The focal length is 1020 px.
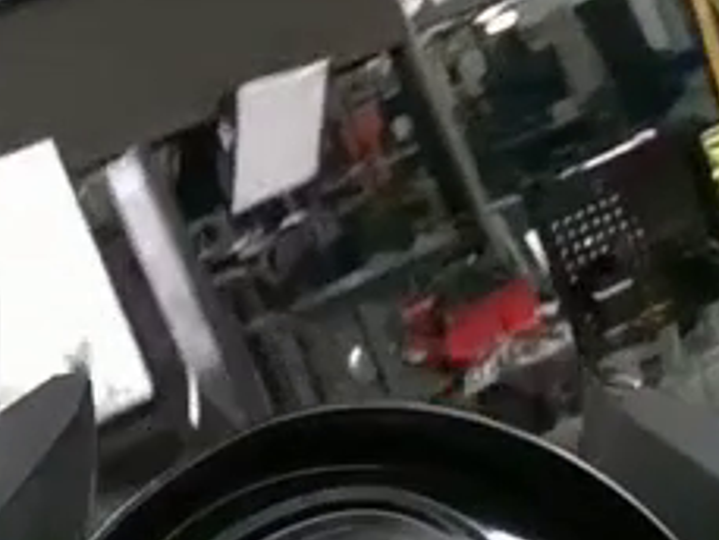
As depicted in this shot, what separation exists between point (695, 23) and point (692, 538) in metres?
4.40

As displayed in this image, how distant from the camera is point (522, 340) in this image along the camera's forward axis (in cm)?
264.3

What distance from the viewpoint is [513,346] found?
261.6cm

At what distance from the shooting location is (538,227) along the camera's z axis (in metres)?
2.31

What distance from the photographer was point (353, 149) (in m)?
3.68

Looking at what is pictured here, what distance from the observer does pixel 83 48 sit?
3.29 m

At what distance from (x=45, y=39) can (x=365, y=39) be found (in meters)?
1.13

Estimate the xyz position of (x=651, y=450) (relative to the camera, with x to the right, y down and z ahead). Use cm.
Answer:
(2.4, 1.5, 8.7)

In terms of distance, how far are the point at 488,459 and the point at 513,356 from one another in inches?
99.04

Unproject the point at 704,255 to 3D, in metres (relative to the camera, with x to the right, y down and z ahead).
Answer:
(0.790, -0.035, 2.421)

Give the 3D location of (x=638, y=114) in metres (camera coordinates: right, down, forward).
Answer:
(1.078, -0.608, 4.052)

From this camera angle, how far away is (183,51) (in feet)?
11.21

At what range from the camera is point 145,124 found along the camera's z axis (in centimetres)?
337.1

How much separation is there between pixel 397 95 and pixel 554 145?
0.66m

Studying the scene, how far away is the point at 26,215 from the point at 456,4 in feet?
5.87

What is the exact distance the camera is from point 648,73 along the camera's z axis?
4.08 m

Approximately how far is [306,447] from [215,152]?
132.42 inches

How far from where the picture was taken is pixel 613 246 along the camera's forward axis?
2349 millimetres
